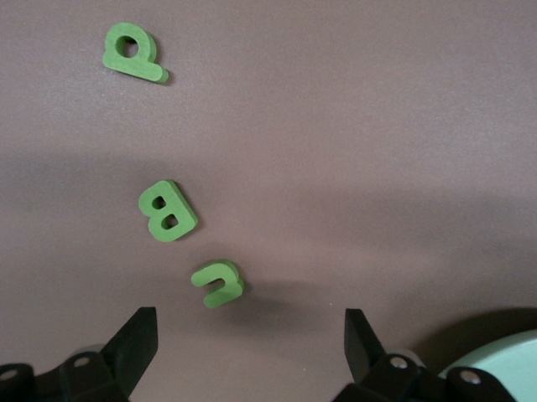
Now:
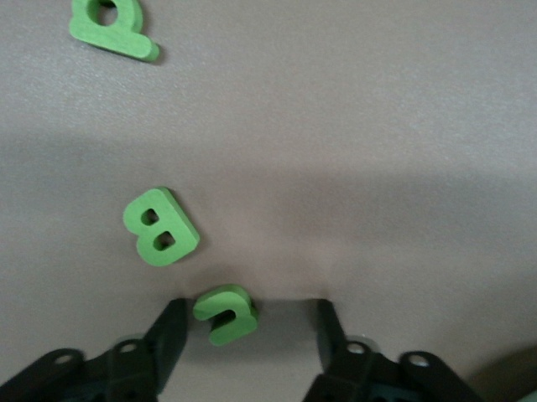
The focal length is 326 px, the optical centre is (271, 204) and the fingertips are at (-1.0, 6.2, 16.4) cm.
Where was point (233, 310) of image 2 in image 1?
[223, 278]
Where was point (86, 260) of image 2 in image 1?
[108, 237]
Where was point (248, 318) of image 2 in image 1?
[235, 286]
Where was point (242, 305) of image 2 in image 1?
[230, 275]
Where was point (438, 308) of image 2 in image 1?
[393, 282]
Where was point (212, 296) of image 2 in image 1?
[207, 267]
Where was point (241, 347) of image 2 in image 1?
[230, 310]
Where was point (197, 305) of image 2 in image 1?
[194, 274]
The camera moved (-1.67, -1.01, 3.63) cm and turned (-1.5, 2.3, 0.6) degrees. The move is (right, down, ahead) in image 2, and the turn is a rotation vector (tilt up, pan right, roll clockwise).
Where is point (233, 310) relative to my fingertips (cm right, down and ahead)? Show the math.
Match in image 1: (223, 278)
Lens distortion: small
With the camera's turn undone = (223, 278) rotated by (1.5, -2.3, -0.6) degrees = (211, 270)
Shift in y = 270 - 310 = -40 px
Pixels from centre = 270 - 204 = 66 px
Depth = (focal length × move down - pixels from centre × move ahead) / shift = (326 × (-1.01) - 66 × 3.63) / (-40) = (-329.26 - 239.58) / (-40) = -568.84 / (-40) = 14.2 cm
Right of the camera = (x - centre x) × depth / focal length = (233 - 271) × 14.2 / 326 = -1.7 cm
Down from the camera = (y - centre y) × depth / focal length = (310 - 204) × 14.2 / 326 = 4.6 cm
From the fingertips = (right, down, depth) - fingertips = (-1.7, 4.6, 14.2) - (-1.0, 6.2, 16.4) = (-0.7, -1.6, -2.2) cm
Would the fingertips close on that exact spot? maybe
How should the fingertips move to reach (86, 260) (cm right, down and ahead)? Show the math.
Match in image 1: (108, 237)
Lens distortion: small
With the camera's turn undone = (108, 237) rotated by (1.5, -2.3, -0.6) degrees = (92, 231)
Shift in y = 231 - 260 = -29 px
Pixels from centre = 231 - 204 = 27 px
Depth = (focal length × move down - pixels from centre × move ahead) / shift = (326 × (-1.01) - 27 × 3.63) / (-29) = (-329.26 - 98.01) / (-29) = -427.27 / (-29) = 14.7 cm
Right of the camera = (x - centre x) × depth / focal length = (86 - 271) × 14.7 / 326 = -8.3 cm
Down from the camera = (y - centre y) × depth / focal length = (260 - 204) × 14.7 / 326 = 2.5 cm
From the fingertips = (right, down, depth) - fingertips = (-8.3, 2.5, 14.7) - (-1.0, 6.2, 16.4) = (-7.3, -3.7, -1.7) cm
Would the fingertips close on that exact spot? no
